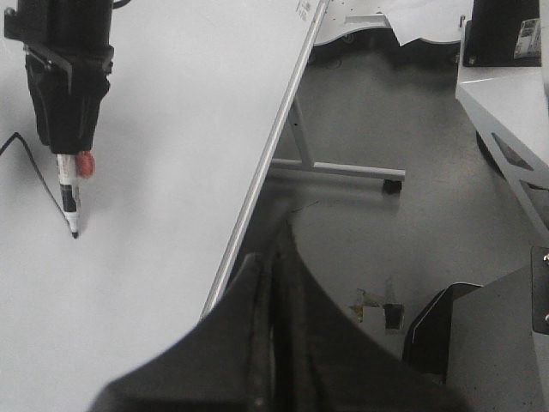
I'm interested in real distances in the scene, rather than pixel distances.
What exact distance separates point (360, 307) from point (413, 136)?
61.2 cm

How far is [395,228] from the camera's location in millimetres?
1234

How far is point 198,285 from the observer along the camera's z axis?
1.532 ft

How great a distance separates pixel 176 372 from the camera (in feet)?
0.202

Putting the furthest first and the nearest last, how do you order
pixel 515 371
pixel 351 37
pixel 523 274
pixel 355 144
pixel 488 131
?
1. pixel 351 37
2. pixel 355 144
3. pixel 523 274
4. pixel 515 371
5. pixel 488 131

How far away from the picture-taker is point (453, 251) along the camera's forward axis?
3.798 feet

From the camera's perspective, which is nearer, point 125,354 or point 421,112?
point 125,354

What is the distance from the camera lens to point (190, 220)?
0.475m

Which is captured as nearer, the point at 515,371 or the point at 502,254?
the point at 515,371

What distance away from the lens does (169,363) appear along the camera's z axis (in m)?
0.065

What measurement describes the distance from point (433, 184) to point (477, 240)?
8.33 inches

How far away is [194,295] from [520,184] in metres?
0.399

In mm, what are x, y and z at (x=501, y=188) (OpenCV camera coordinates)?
(655, 4, 1229)

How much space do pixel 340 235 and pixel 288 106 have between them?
2.359 ft

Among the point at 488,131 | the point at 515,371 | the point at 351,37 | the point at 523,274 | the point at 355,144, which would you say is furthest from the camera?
the point at 351,37

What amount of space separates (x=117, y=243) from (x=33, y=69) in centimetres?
18.6

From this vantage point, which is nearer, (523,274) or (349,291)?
(523,274)

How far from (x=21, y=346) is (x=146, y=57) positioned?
31.3 cm

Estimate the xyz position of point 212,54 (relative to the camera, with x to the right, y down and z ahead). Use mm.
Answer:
(-80, -168, 535)

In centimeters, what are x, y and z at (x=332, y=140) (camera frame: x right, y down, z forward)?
(20.1, -16.4, 147.9)

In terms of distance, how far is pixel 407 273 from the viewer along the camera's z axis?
1.152m

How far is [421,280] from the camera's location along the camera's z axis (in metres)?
1.132

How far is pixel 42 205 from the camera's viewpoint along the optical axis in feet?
1.272
